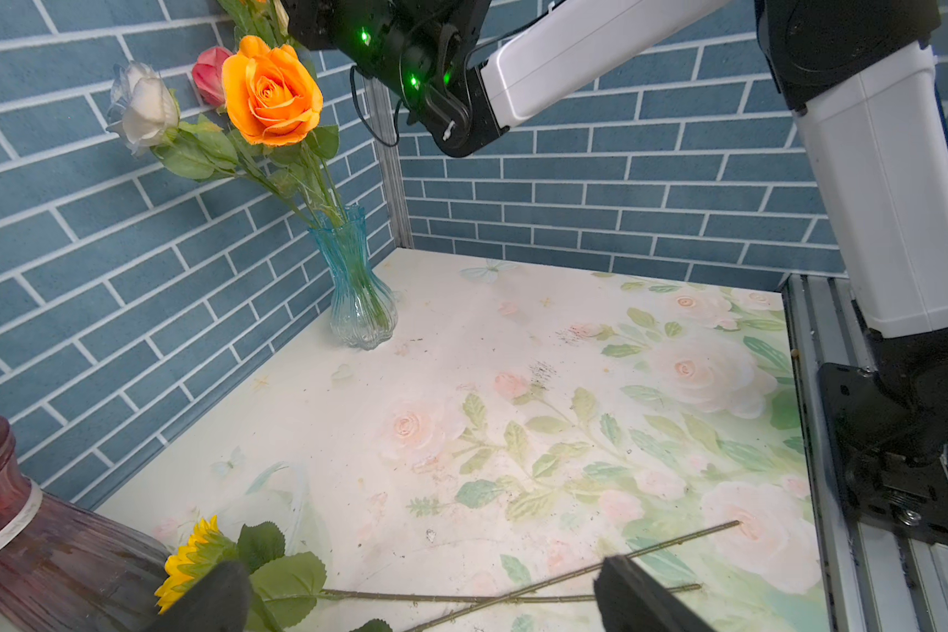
Input: In a straight line, how far is the sunflower at [208, 548] from the fingertips?
Output: approximately 33.1 cm
Input: My fingers vs the broad leaf at [259, 546]: how far apart, left to right?
Output: left: 15.9 cm
Input: How far does the hand need to go straight ahead to be even with the broad leaf at [259, 546]?
Output: approximately 18.3 cm
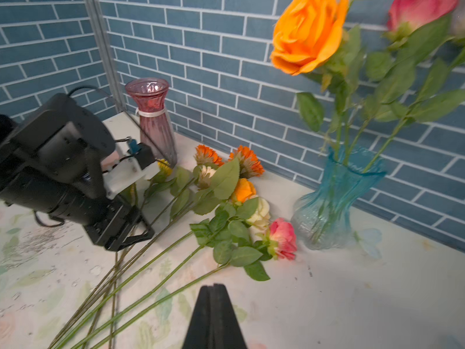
Input: In a straight line, how far is the green stem at [191, 284] from the fingertips?
Output: approximately 30.2 cm
Input: My fingers vs the pink rose at [282, 247]: how far apart, left to right?
Output: right: 14.3 cm
Input: How far does the hand need to go straight ahead to be even with the aqua vase at [320, 217]?
Output: approximately 24.1 cm
